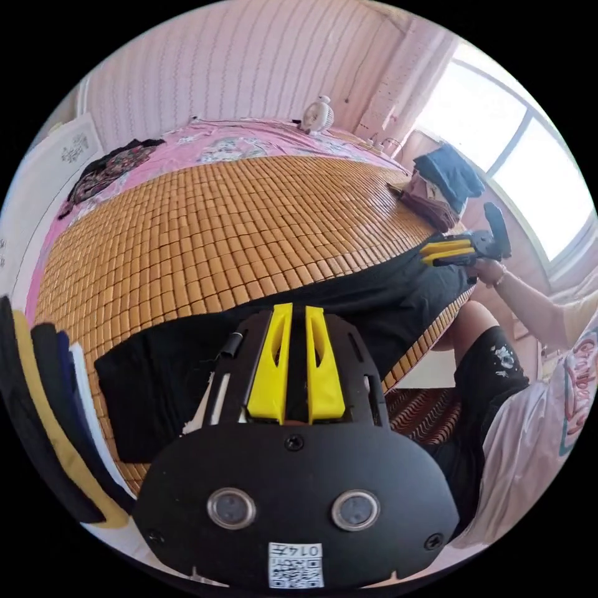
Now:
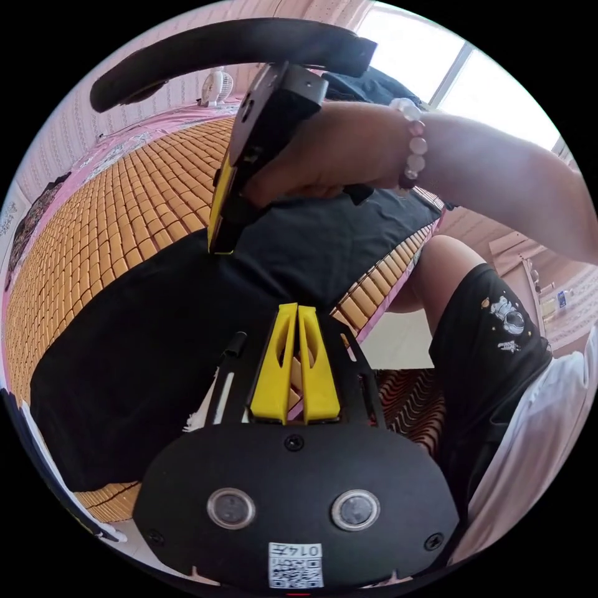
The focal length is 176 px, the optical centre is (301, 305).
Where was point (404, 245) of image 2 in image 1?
[452, 305]
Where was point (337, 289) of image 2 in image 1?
[422, 324]
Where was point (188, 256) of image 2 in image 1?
[356, 284]
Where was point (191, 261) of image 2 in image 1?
[359, 289]
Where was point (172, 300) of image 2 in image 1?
[354, 309]
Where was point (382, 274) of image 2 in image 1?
[440, 320]
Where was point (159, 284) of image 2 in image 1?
[344, 297]
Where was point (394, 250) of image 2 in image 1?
[447, 307]
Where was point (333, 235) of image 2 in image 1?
[421, 293]
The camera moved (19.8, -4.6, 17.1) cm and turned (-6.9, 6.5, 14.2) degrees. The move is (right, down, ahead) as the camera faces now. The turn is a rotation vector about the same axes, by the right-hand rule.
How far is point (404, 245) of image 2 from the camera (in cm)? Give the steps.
In image 1: (452, 305)
Lens distortion: too large to triangulate
Depth by eye ≈ 30.4 cm
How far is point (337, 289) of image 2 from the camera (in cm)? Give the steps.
In image 1: (422, 324)
Lens distortion: too large to triangulate
Depth by eye ≈ 22.1 cm
